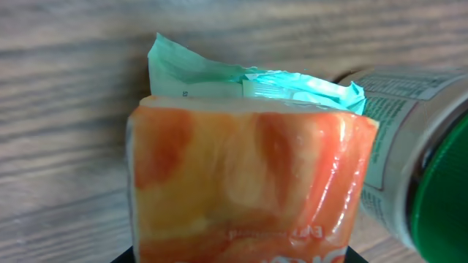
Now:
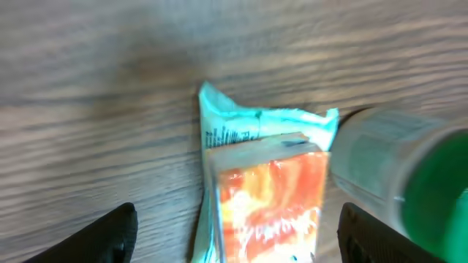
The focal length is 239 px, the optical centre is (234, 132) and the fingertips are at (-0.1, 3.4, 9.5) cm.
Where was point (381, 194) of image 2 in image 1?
[386, 184]
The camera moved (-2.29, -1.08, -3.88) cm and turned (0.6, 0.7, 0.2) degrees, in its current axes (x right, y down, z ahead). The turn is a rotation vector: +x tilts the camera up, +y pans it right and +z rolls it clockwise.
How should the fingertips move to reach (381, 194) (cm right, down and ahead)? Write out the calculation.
In image 1: (386, 184)
Lens distortion: small
Corrected for the turn = (386, 184) rotated by (-0.6, -0.7, -0.2) degrees = (382, 186)
Parallax in y = 186 - 194 = -8 px, too small to triangulate
Depth by eye ≈ 12.7 cm
Right of the camera = (x - centre x) × depth / focal length = (381 - 234) × 12.7 / 239 = 7.8 cm
Down from the camera = (y - centre y) × depth / focal length = (194 - 132) × 12.7 / 239 = 3.3 cm
From the fingertips = (right, down, depth) - fingertips = (7.8, 3.3, 12.7) - (-0.1, 3.4, 9.5) = (7.9, -0.1, 3.2) cm
Between the fingers? no
